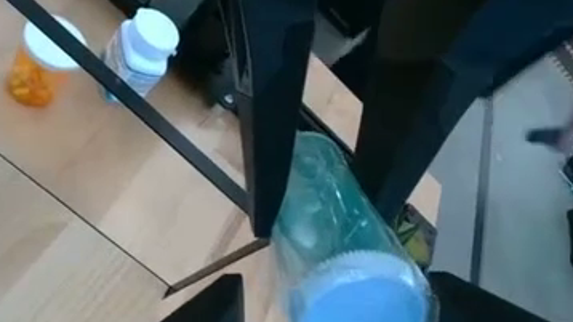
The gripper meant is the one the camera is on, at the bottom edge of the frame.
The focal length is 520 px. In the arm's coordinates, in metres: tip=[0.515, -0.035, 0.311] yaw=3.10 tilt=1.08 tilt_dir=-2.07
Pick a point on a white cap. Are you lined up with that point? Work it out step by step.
White cap: at (360, 311)
Going straight down, the gripper lands at: (338, 303)
Offset right in the image ≈ 0.000 m
Offset up in the image ≈ -0.004 m
Image right, in the arm's axes = (cos(yaw), sin(yaw)) = (cos(3.10), sin(3.10)) = (-0.999, 0.042)
Image up, in the arm's axes = (-sin(yaw), cos(yaw)) = (-0.042, -0.999)
Move = offset right * image right + offset up * image up = 0.000 * (-0.999, 0.042) + (-0.004) * (-0.042, -0.999) = (0.000, 0.004) m
New position = tip + move = (0.515, -0.035) + (0.000, 0.004) = (0.515, -0.031) m
Distance to move = sqrt(0.000^2 + 0.004^2) = 0.004 m
Lined up (within 0.02 m)? 0.004 < 0.02, so yes
